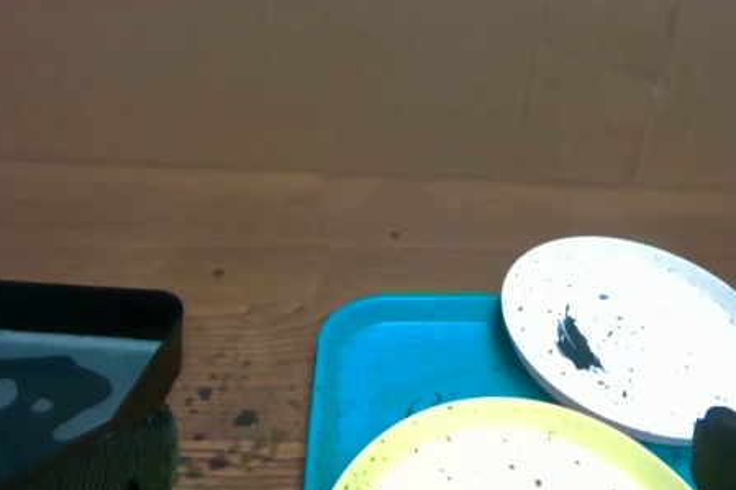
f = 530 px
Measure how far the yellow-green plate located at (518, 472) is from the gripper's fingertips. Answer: Distance is 8.2 inches.
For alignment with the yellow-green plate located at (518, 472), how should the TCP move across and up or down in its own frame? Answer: It's 1.7 inches right and 6.2 inches down in the gripper's frame.
